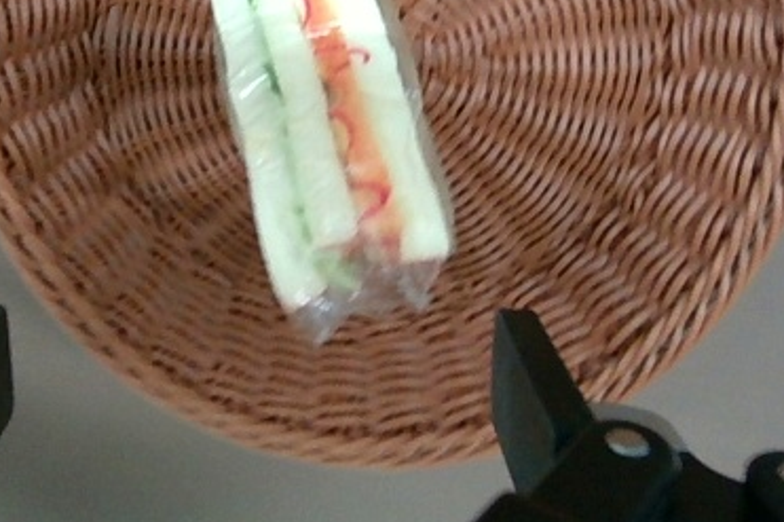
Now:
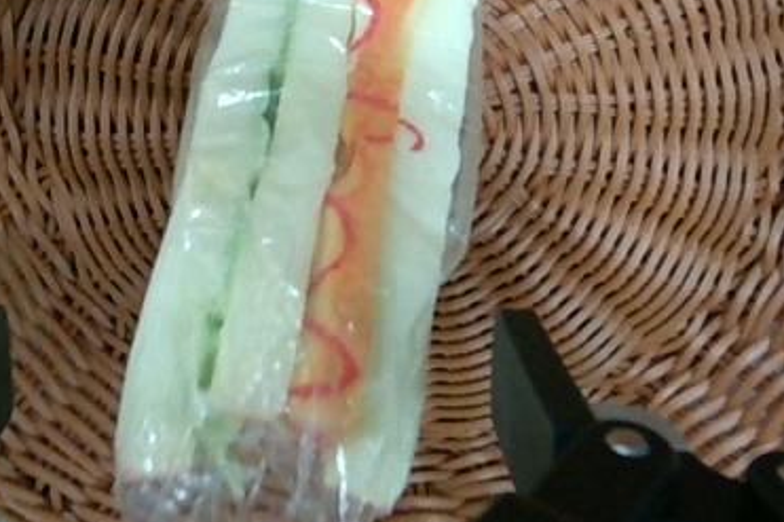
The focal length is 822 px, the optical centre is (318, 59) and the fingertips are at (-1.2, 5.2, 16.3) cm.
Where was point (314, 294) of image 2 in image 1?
[347, 167]
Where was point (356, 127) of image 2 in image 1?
[327, 68]
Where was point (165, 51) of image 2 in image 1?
[209, 99]
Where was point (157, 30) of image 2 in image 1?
[196, 89]
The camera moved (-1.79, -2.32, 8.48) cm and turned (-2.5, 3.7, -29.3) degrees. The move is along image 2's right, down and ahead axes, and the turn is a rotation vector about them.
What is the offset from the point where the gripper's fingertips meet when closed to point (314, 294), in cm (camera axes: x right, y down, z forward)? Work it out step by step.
Match in image 1: (347, 167)
Lens distortion: small
With the camera's turn undone = (347, 167) rotated by (2.5, -3.7, 29.3) degrees = (249, 119)
Shift in y = 119 - 294 = -175 px
Pixels from centre = 119 - 59 = 60 px
Depth = (focal length × move down - pixels from centre × move ahead) / shift = (822 × (-2.32) - 60 × 8.48) / (-175) = (-1907.04 - 508.8) / (-175) = -2415.84 / (-175) = 13.8 cm
Right of the camera = (x - centre x) × depth / focal length = (314 - 318) × 13.8 / 822 = -0.1 cm
Down from the camera = (y - centre y) × depth / focal length = (294 - 59) × 13.8 / 822 = 3.9 cm
Offset = (right, down, depth) - fingertips = (-0.1, 3.9, 13.8) - (-1.2, 5.2, 16.3) = (1.1, -1.3, -2.5) cm
Between the fingers? maybe
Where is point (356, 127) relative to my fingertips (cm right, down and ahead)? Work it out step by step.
Match in image 1: (327, 68)
Lens distortion: small
With the camera's turn undone = (327, 68) rotated by (2.5, -3.7, 29.3) degrees = (280, 24)
Shift in y = 24 - 127 = -103 px
Pixels from centre = 24 - 59 = -35 px
Depth = (focal length × move down - pixels from centre × move ahead) / shift = (822 × (-2.32) - (-35) × 8.48) / (-103) = (-1907.04 - (-296.8)) / (-103) = -1610.24 / (-103) = 15.6 cm
Right of the camera = (x - centre x) × depth / focal length = (356 - 318) × 15.6 / 822 = 0.7 cm
Down from the camera = (y - centre y) × depth / focal length = (127 - 59) × 15.6 / 822 = 1.3 cm
Offset = (right, down, depth) - fingertips = (0.7, 1.3, 15.6) - (-1.2, 5.2, 16.3) = (1.9, -3.9, -0.7) cm
Between the fingers? no
